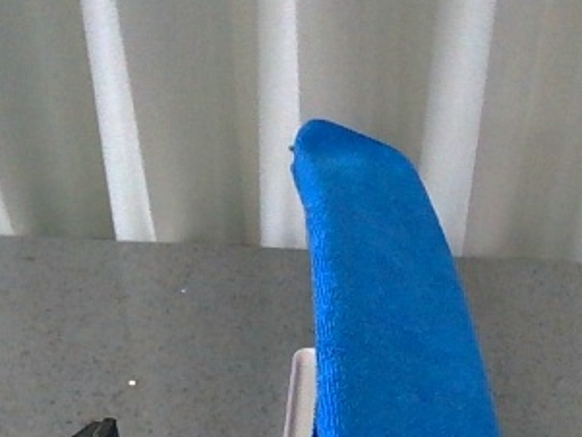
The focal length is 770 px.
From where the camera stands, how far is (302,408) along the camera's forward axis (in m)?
0.514

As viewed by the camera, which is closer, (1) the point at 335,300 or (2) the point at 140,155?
(1) the point at 335,300

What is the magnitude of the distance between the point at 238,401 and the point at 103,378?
0.102 metres

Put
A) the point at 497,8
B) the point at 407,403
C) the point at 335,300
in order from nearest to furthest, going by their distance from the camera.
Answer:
1. the point at 407,403
2. the point at 335,300
3. the point at 497,8

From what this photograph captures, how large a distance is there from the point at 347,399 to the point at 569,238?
46.9 cm

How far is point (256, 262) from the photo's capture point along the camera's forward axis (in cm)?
71.0

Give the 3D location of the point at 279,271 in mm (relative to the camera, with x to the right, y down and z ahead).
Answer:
(-9, 48, 694)

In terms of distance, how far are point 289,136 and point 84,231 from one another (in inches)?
9.78

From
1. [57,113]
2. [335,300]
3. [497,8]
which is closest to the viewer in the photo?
[335,300]

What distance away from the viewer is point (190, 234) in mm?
761

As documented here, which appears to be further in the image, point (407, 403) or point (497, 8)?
point (497, 8)

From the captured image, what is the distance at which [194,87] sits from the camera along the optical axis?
2.291ft

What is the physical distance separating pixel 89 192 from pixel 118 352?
242mm

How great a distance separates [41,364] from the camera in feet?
1.879

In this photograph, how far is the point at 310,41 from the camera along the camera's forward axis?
639 millimetres

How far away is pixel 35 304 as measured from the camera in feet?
2.126

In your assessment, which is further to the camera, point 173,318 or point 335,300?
point 173,318

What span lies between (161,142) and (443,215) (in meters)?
0.264

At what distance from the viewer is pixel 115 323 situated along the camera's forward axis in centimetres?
61.8

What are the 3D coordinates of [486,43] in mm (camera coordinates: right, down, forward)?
(157, -139, 619)

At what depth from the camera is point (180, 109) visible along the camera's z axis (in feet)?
2.290

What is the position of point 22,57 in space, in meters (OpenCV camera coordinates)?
(-0.234, -0.140, 0.713)

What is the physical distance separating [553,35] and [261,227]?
316mm
